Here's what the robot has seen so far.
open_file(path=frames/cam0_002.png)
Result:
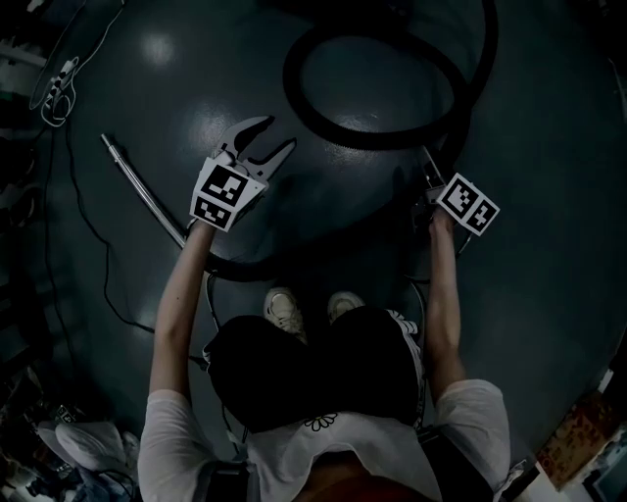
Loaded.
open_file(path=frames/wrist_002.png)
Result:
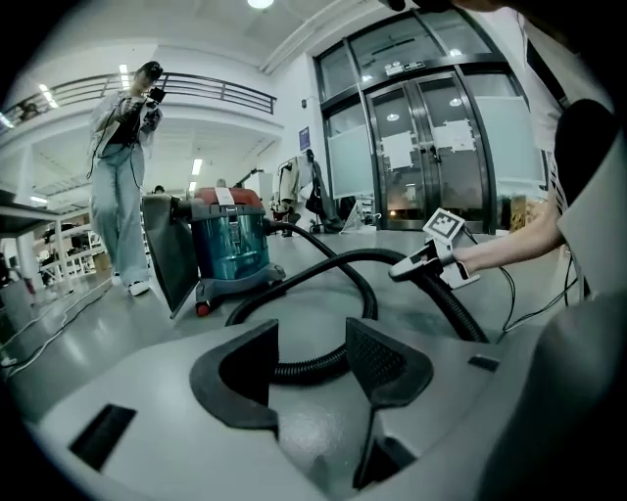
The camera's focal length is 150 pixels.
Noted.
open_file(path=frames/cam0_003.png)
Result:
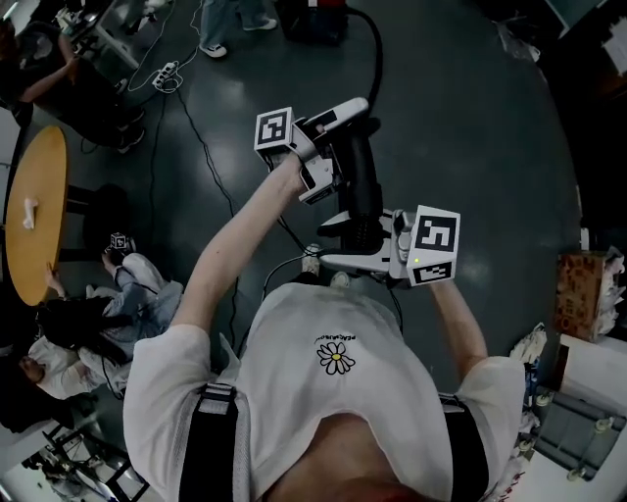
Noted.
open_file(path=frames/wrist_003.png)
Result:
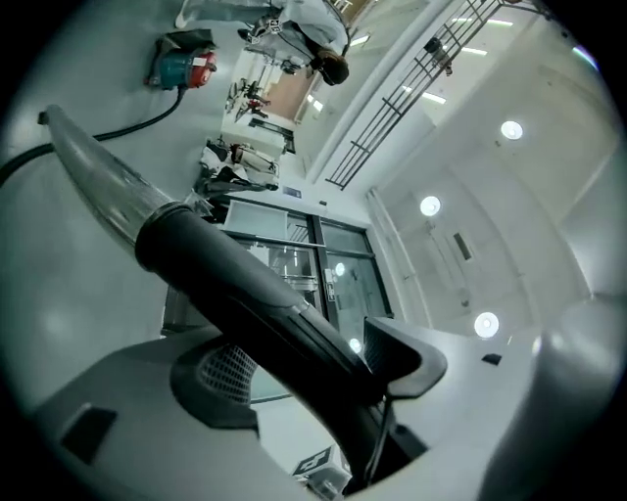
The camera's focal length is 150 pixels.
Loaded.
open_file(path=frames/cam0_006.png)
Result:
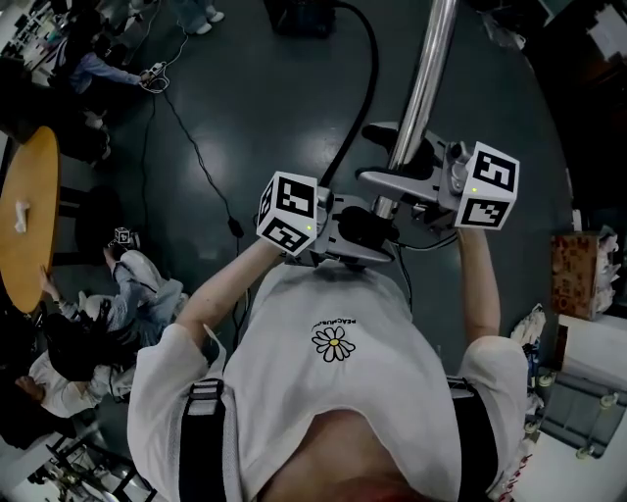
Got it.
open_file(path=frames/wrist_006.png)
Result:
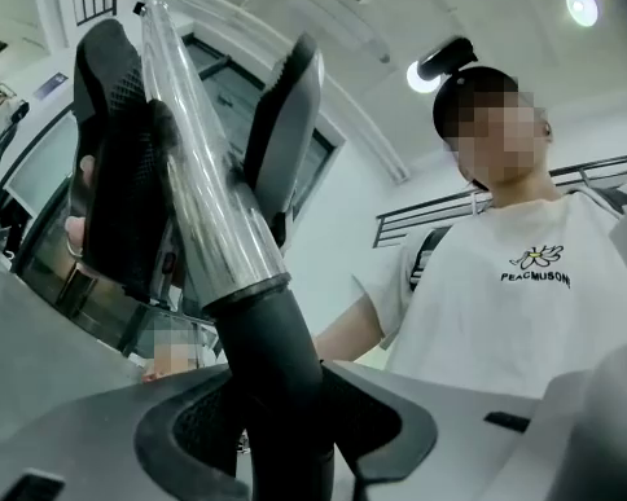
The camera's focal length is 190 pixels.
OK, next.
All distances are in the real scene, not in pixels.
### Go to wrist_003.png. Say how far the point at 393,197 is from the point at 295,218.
~3.72 m

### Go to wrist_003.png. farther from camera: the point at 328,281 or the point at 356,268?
the point at 356,268

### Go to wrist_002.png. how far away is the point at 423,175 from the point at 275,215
~2.84 m

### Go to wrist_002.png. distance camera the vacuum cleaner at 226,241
~0.46 m

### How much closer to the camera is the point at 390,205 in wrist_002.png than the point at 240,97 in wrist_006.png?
0.55 m

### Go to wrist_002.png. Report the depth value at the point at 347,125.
~2.42 m

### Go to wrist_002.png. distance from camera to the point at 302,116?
~2.56 m

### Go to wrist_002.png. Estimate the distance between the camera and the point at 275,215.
~3.18 m

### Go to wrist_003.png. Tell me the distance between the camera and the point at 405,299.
~3.31 m

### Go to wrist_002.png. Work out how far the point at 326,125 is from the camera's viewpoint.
~2.66 m

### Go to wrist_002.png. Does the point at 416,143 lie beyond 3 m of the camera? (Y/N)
N

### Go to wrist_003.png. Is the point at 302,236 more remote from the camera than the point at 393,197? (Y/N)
N

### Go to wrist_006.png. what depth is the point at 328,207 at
~3.03 m

